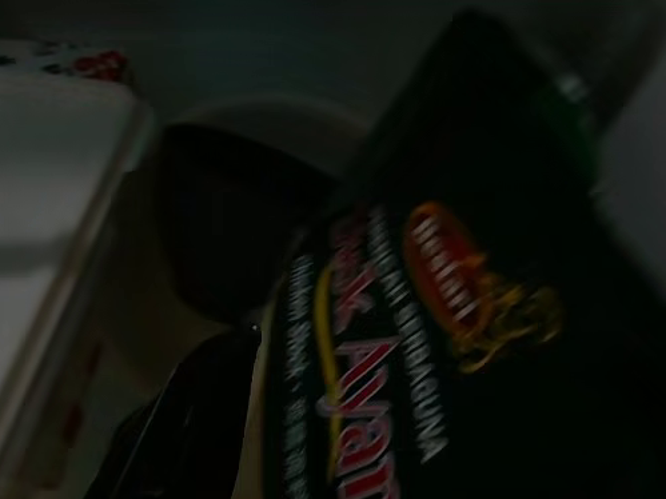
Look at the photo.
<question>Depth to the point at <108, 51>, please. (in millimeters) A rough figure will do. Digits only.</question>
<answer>285</answer>
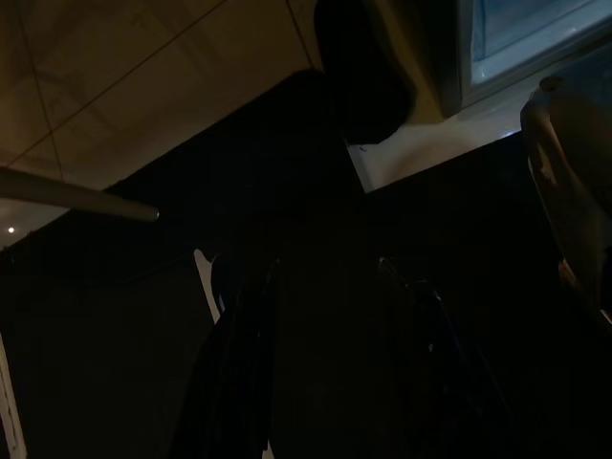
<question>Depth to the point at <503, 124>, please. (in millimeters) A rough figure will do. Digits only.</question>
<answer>492</answer>
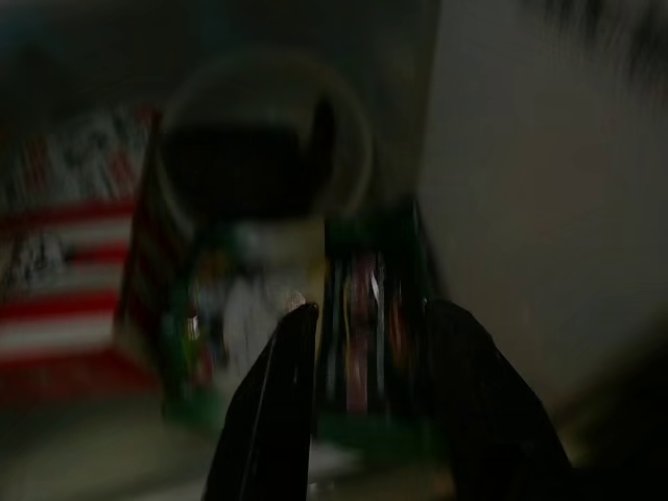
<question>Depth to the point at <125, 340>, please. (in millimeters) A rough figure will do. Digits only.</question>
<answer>234</answer>
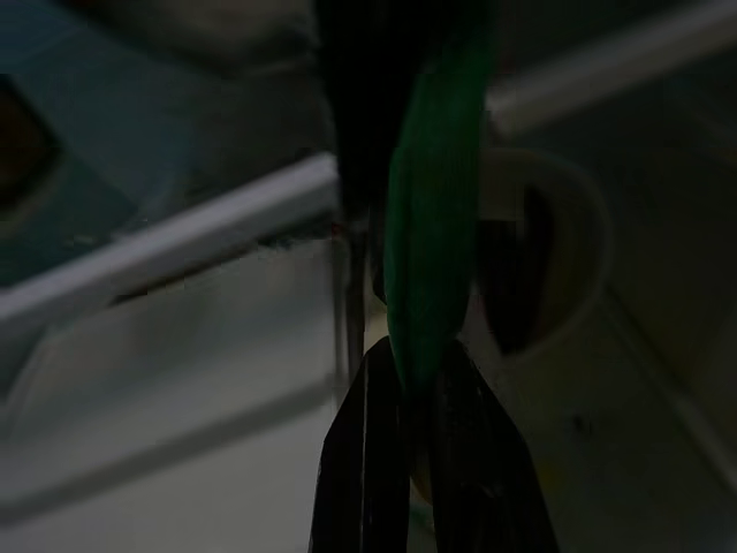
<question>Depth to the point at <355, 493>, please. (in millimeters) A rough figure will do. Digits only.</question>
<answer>64</answer>
